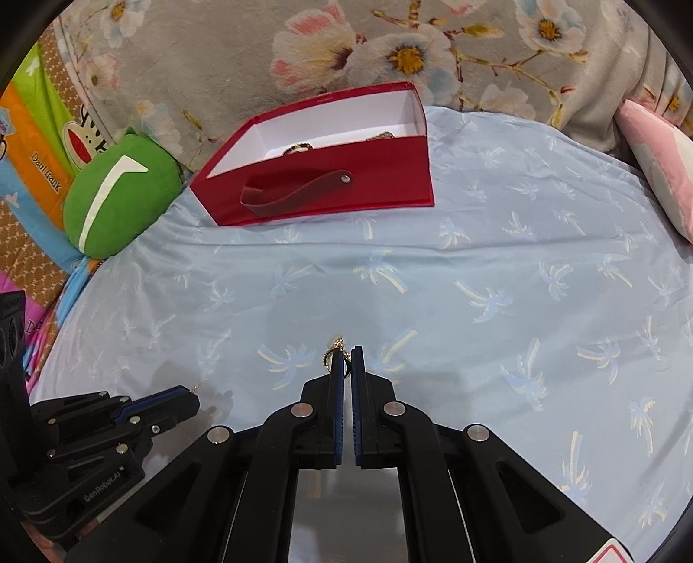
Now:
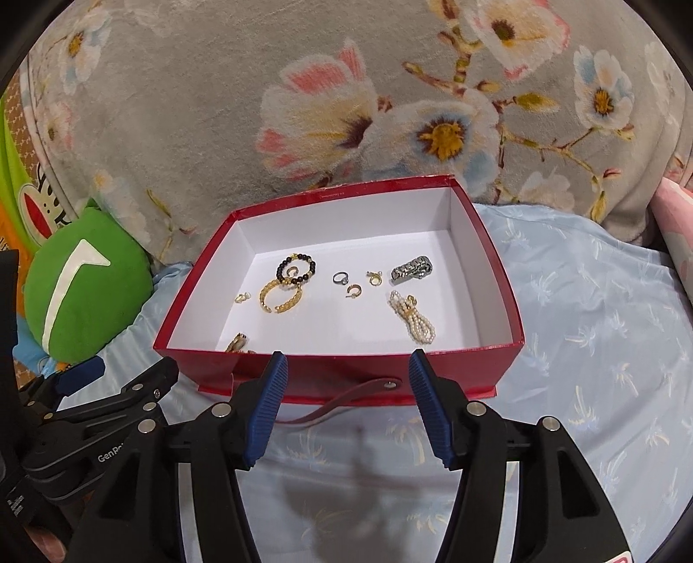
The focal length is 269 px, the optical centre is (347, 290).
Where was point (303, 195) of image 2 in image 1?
[302, 102]
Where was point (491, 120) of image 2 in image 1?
[444, 45]
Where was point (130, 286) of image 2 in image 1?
[163, 186]
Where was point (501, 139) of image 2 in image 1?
[456, 59]
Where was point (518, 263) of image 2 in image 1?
[468, 140]
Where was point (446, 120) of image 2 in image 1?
[406, 46]
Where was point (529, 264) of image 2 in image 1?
[478, 141]
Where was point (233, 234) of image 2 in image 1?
[251, 134]
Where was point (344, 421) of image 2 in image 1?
[318, 219]
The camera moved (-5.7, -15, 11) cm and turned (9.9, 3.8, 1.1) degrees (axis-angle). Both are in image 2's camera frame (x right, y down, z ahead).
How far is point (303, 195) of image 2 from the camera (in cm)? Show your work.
Same point in image 1: (302, 102)
Lens distortion: too large to triangulate
Depth by eye: about 35.1 cm
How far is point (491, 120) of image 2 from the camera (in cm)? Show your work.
Same point in image 1: (444, 45)
Lens distortion: too large to triangulate
Depth by eye: about 28.3 cm
